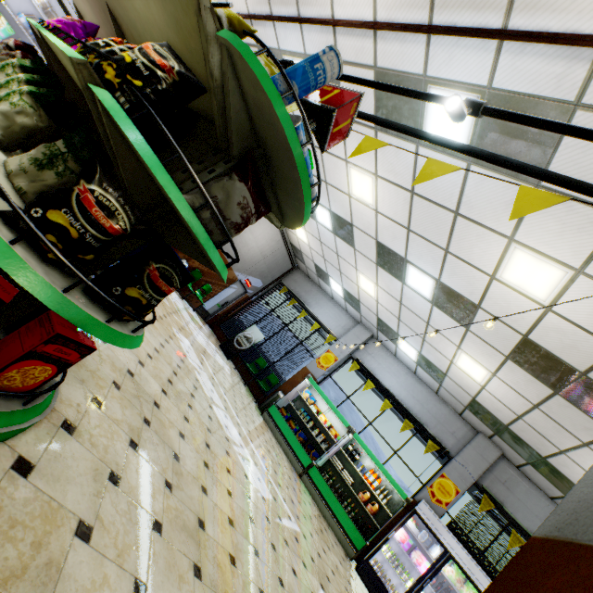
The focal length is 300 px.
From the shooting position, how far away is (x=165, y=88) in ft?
4.63

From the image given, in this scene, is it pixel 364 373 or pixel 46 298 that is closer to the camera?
pixel 46 298

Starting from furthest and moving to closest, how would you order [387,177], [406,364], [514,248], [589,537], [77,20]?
[406,364] → [387,177] → [514,248] → [77,20] → [589,537]

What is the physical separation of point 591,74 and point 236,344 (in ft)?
36.7

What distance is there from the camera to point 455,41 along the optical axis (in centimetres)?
337

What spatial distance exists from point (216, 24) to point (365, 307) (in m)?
9.60

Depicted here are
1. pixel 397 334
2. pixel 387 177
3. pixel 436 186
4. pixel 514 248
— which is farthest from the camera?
pixel 397 334

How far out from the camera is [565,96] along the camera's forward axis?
2.89 m

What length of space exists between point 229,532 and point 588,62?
538 cm

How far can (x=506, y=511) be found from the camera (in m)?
7.83

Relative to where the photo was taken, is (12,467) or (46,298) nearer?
(46,298)

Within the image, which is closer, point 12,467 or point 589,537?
point 589,537

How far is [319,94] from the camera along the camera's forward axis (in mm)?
1768

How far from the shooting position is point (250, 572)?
2.68 metres

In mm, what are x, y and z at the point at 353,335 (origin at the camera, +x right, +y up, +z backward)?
(2204, -1523, -11469)

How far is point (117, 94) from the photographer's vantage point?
1322mm

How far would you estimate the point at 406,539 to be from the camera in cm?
723

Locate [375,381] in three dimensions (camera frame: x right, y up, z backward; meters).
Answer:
(2.78, -2.97, -10.40)

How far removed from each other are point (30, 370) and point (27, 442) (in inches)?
18.0

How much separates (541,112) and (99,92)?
4041 mm

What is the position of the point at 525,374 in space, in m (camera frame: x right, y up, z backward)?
(4.43, -1.51, -5.72)

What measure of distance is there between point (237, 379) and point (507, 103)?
384 inches

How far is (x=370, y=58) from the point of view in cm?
440
